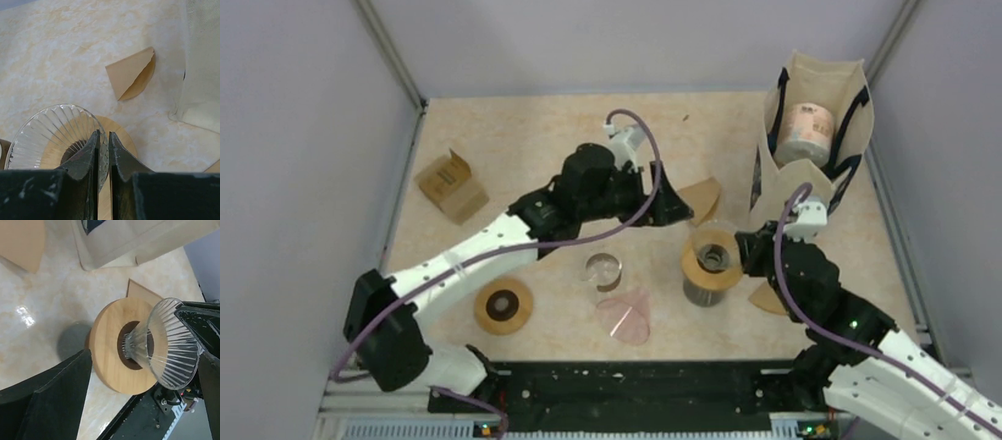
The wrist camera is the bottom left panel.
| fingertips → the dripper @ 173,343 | 5.5 inches |
